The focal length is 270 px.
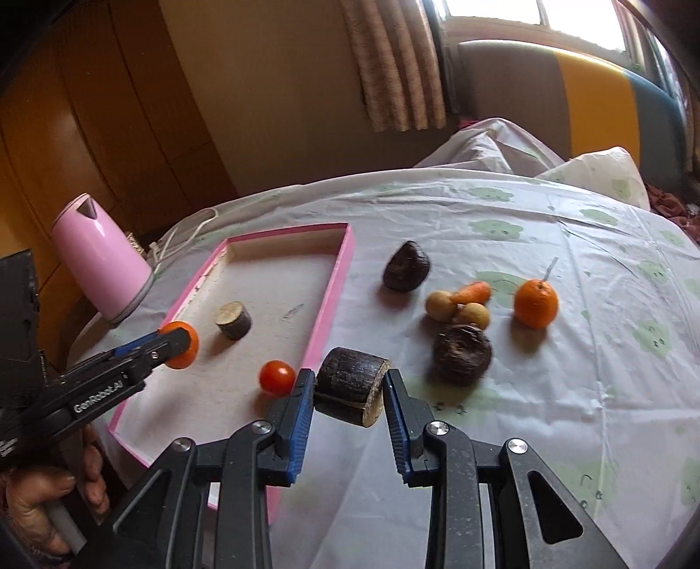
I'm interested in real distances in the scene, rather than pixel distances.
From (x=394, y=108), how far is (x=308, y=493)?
1.09 meters

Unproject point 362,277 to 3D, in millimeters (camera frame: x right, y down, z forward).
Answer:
(15, -29, 275)

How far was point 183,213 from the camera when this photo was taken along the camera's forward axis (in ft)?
4.14

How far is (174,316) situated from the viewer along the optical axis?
10.45 inches

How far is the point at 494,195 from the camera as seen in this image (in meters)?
0.32

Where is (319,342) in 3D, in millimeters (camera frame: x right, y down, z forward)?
(-22, 29, 208)

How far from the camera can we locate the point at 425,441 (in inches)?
2.93

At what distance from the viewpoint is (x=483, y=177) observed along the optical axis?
36.6cm

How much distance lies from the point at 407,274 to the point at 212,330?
8.26 inches

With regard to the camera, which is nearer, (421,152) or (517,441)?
(517,441)

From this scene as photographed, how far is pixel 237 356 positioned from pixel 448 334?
7.25 inches

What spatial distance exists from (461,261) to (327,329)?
152 mm

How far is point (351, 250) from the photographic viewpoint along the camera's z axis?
29.7 centimetres

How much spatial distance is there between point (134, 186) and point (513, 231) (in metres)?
1.51

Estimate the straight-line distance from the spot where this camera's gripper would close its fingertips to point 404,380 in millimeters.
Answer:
72

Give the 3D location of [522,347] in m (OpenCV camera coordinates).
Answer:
(0.135, 0.032, 0.176)

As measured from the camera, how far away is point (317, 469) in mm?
152

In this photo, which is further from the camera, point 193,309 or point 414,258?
point 193,309

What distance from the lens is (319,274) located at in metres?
0.29

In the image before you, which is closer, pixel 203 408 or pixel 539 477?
pixel 539 477

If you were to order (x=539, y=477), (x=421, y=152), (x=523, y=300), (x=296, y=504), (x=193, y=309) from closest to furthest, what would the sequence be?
(x=539, y=477) → (x=296, y=504) → (x=523, y=300) → (x=193, y=309) → (x=421, y=152)

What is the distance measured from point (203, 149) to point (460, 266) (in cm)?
173.5

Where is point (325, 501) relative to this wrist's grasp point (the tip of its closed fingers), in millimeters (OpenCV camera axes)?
(-15, 86, 6)

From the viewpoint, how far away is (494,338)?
18.9cm

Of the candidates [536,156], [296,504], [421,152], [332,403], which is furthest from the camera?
[421,152]

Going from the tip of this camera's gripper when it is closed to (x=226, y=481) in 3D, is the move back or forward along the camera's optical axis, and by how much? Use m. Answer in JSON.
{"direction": "back", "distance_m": 0.076}

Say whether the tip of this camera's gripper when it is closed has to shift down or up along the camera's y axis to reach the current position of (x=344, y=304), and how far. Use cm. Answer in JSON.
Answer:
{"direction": "up", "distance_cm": 3.8}
